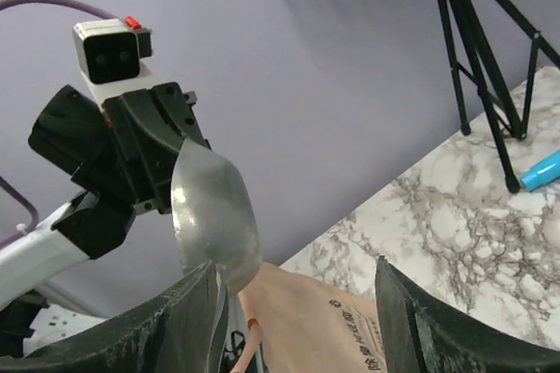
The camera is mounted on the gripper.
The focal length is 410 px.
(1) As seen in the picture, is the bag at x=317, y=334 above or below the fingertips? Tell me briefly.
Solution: In the picture, the bag at x=317, y=334 is below the fingertips.
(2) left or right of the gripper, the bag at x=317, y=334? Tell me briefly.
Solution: Right for the bag at x=317, y=334.
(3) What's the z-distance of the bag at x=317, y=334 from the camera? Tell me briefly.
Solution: Depth: 319 millimeters.
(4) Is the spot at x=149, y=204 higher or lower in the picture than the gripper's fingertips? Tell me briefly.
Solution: The spot at x=149, y=204 is higher in the picture.
